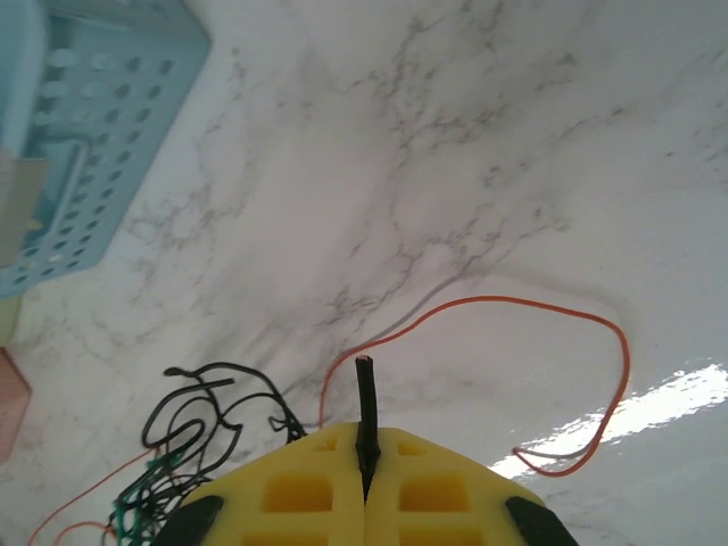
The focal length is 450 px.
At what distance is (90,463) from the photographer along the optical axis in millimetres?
425

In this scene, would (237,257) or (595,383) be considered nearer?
(595,383)

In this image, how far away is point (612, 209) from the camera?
0.486 feet

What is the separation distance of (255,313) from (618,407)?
179mm

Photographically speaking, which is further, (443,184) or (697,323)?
(443,184)

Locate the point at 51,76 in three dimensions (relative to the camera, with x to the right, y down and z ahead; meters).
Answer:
(-0.113, -0.072, 0.161)

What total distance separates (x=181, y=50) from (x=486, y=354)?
190 mm

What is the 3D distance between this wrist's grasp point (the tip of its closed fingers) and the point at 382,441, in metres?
0.013

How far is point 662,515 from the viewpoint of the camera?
166 mm

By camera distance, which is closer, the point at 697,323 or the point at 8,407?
the point at 697,323

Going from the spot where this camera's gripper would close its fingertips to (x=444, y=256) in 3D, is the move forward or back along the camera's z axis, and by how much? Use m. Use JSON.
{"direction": "forward", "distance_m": 0.090}

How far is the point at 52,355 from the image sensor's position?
1.321 feet

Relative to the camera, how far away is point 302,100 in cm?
19.8

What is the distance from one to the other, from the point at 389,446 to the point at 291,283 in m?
0.158

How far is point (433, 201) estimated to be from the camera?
0.588 ft

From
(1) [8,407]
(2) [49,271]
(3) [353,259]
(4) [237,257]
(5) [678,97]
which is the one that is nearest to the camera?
(5) [678,97]

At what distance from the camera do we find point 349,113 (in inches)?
7.39

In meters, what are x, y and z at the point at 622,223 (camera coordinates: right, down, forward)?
(0.086, -0.018, 0.148)

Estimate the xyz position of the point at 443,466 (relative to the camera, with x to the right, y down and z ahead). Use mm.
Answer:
(13, 31, 72)

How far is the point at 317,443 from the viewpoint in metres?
0.080

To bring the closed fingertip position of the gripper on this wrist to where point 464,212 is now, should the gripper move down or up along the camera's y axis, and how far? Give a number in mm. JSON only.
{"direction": "up", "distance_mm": 60}

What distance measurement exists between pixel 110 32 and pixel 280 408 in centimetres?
19.8

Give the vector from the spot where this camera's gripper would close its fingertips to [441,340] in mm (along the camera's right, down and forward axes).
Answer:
(33, -8, 101)

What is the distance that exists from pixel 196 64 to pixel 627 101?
0.186 m

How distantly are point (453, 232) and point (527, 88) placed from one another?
0.057 metres

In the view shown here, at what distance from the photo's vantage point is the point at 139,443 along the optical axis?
363 millimetres

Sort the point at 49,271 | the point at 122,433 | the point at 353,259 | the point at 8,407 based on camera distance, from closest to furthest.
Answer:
1. the point at 353,259
2. the point at 49,271
3. the point at 122,433
4. the point at 8,407
